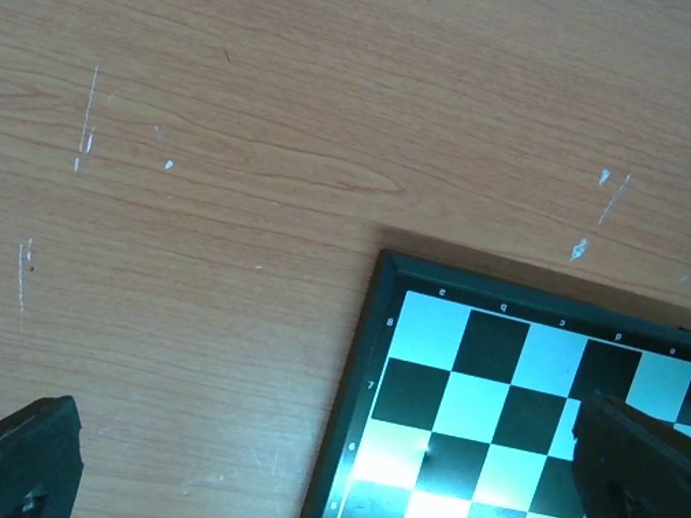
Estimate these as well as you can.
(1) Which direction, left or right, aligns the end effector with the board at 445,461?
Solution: right
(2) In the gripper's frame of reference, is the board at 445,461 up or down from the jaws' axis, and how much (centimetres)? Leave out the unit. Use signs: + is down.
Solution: 13.7
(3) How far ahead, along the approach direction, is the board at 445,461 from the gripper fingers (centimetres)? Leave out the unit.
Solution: 11.9
